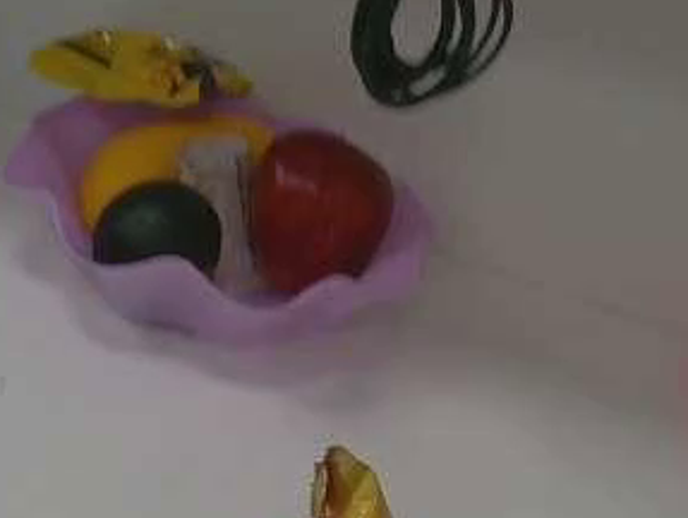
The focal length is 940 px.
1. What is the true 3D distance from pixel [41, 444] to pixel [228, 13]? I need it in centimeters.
30.4 cm
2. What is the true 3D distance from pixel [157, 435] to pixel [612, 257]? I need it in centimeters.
32.6 cm
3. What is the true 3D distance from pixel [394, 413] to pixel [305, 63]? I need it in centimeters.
23.3 cm
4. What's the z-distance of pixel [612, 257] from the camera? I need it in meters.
0.593 m
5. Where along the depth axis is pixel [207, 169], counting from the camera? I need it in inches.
19.5 in
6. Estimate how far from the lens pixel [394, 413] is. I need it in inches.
17.8 in
